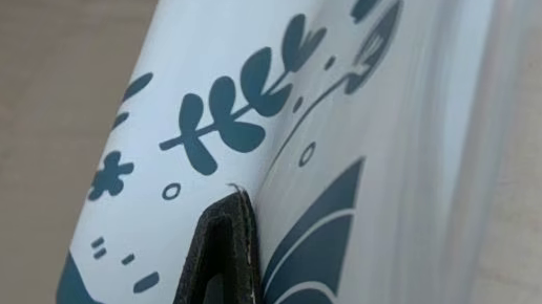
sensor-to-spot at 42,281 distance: 0.232m
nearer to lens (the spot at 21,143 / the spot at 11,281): the spot at 11,281
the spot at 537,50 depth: 0.245m
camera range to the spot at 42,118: 0.275m
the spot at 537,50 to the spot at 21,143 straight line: 0.191m
